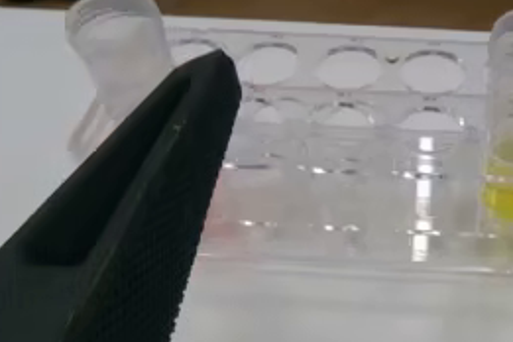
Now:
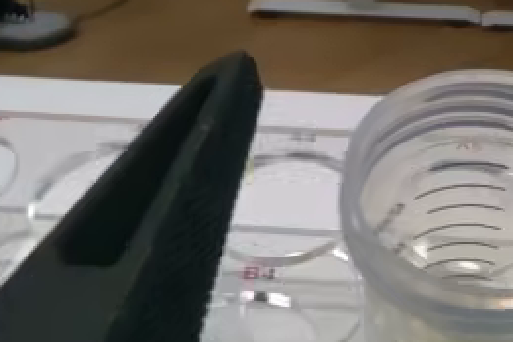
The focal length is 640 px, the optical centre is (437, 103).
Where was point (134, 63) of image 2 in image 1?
[174, 11]
